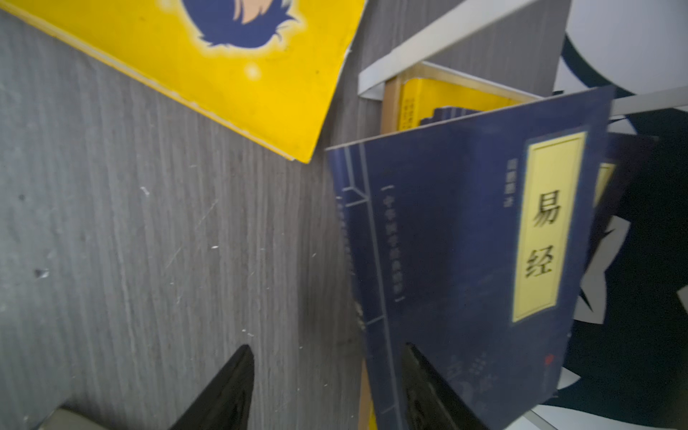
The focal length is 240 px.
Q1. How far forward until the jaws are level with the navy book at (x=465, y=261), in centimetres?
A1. I'd say 3.4 cm.

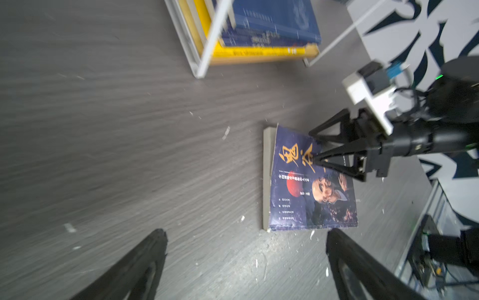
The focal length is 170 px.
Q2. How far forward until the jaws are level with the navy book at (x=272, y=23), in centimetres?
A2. I'd say 22.8 cm.

